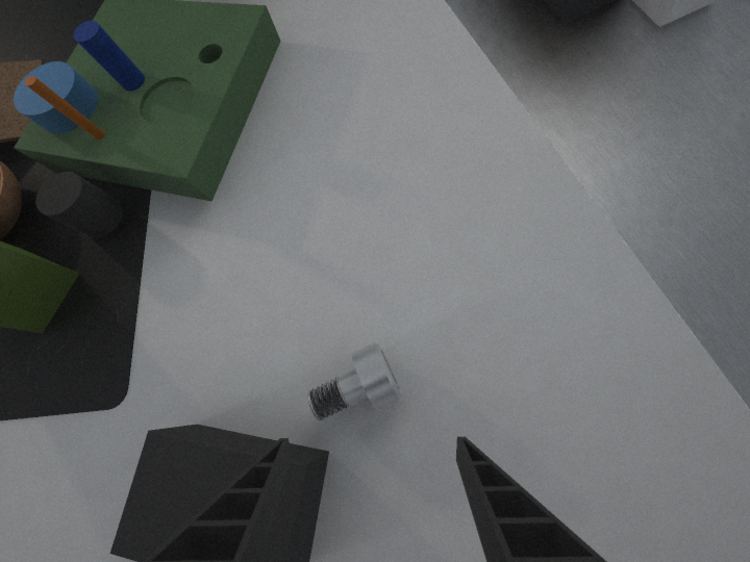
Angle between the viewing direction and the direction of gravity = 19°
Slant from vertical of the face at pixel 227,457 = 90°
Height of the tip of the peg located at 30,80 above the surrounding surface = 0.05 meters
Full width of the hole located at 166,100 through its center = 0.05 meters
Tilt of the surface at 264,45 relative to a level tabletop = 90°
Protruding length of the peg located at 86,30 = 0.05 meters
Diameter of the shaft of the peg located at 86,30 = 0.02 meters
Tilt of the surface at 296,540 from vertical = 1°
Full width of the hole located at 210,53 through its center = 0.02 meters
